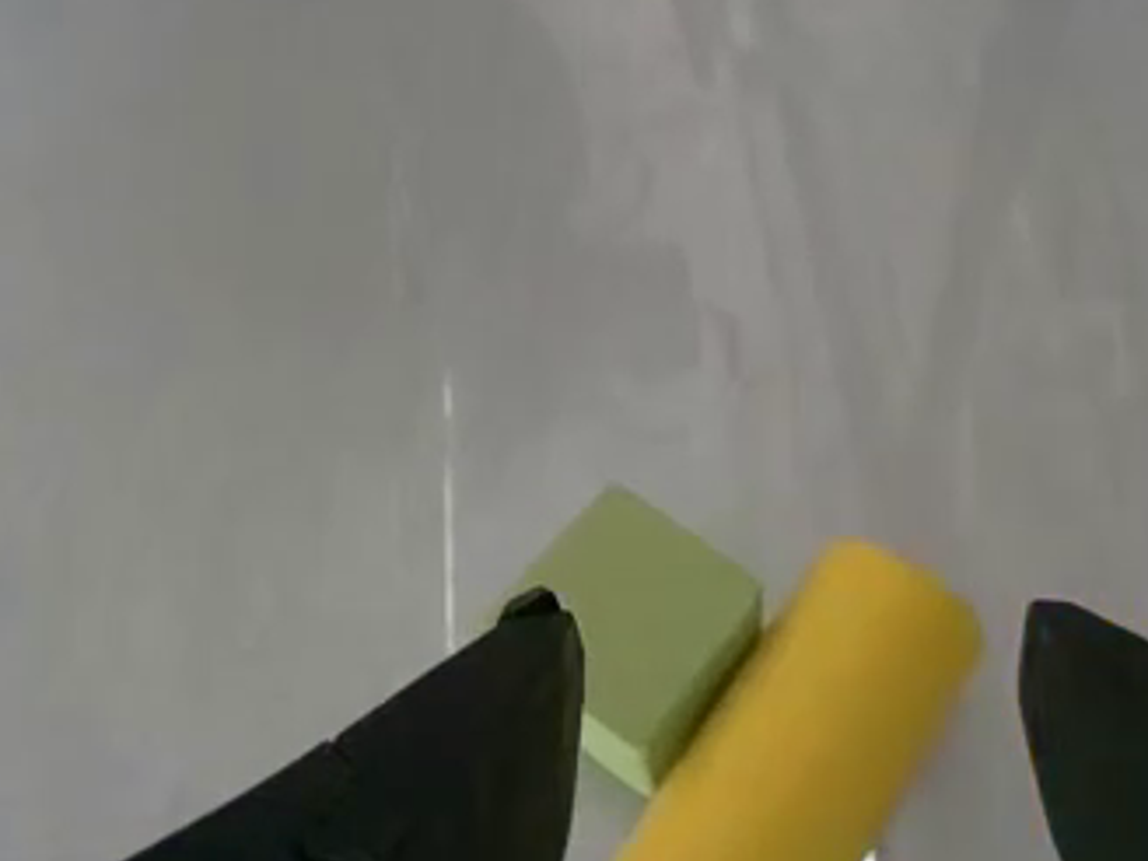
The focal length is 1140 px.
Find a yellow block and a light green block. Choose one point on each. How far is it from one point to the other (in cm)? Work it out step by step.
Yellow block: pixel (775, 803), depth ≈ 15.3 cm
Light green block: pixel (659, 593), depth ≈ 16.3 cm
Difference in the image plane ≈ 3.1 cm
Depth difference = 16.3 - 15.3 = 1.0 cm
Straight-line distance = sqrt(difference in the image plane^2 + depth difference^2) = sqrt(3.1^2 + 1.0^2) = 3.3 cm
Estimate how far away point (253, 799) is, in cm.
6.7
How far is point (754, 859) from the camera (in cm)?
14.9
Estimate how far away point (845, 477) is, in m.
0.20
